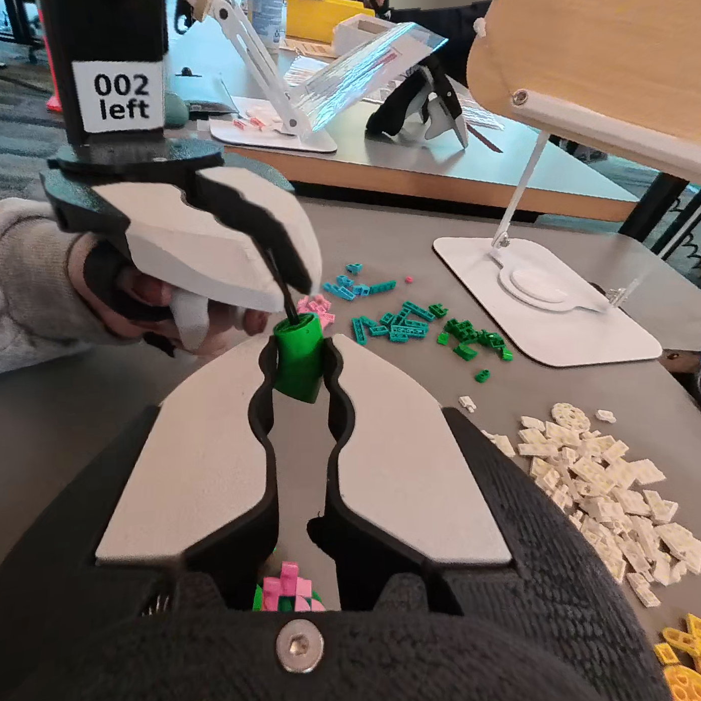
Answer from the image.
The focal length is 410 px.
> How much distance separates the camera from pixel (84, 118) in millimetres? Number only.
175
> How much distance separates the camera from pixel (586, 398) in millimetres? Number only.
367
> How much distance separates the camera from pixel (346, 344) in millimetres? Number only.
119
